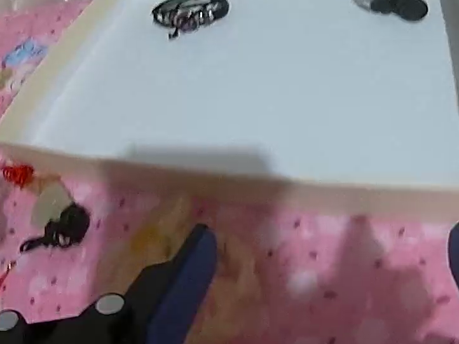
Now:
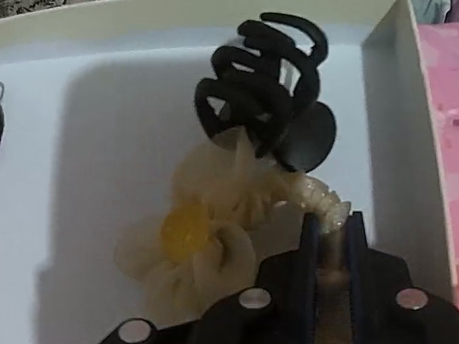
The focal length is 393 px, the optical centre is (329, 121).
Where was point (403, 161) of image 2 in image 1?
[458, 17]
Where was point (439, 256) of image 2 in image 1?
out of view
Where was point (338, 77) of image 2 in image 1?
out of view
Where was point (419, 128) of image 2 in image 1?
out of view
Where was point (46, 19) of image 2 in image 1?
out of view
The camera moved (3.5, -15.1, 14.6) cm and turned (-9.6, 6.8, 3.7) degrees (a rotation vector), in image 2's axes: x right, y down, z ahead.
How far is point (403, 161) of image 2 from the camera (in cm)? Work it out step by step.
In image 1: (458, 17)
Lens distortion: too large to triangulate
Depth by eye ≈ 13.9 cm
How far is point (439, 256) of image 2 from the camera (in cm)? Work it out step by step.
In image 1: out of view, so can't triangulate
Depth by eye ≈ 10.2 cm
